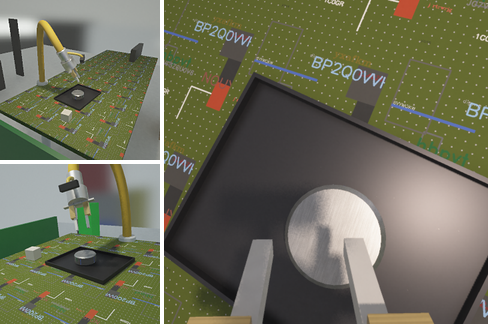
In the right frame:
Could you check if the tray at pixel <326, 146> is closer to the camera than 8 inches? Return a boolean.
false
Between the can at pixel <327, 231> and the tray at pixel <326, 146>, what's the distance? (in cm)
Straight line: 8.8 centimeters.
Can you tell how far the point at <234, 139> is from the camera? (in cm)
The depth is 29.8 centimeters.
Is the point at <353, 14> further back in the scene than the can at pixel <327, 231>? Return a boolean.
true
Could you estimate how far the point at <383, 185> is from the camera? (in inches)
Roughly 10.5 inches.
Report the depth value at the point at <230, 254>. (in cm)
27.9 centimeters, roughly.
